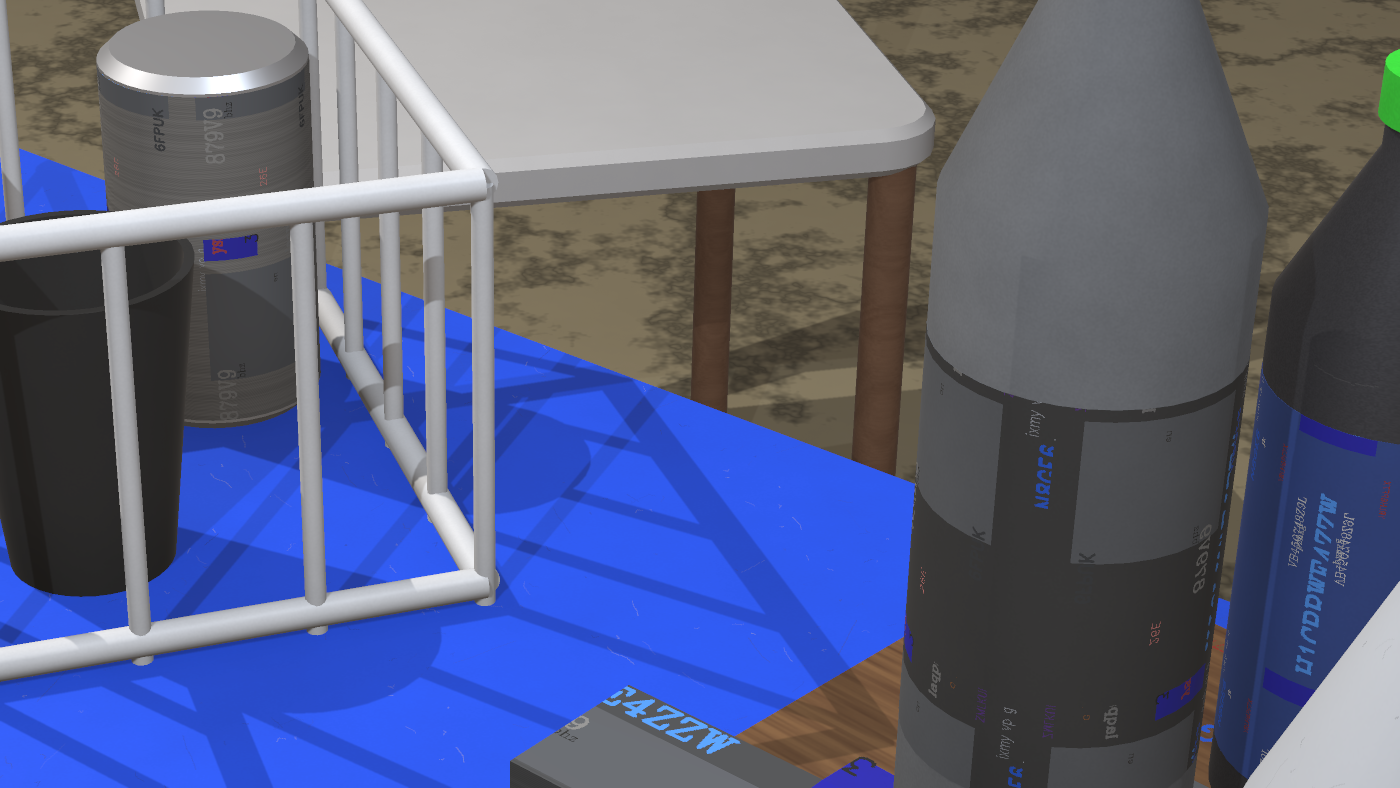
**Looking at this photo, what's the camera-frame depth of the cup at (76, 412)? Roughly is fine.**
About 817 mm from the camera.

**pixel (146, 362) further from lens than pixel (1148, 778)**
yes

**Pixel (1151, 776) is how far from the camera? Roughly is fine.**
708 mm or so.

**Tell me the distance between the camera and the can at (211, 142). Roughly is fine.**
Maybe 895 mm.

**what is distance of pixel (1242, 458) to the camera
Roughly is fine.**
Roughly 2300 mm.

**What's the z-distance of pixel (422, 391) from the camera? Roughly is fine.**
972 mm or so.

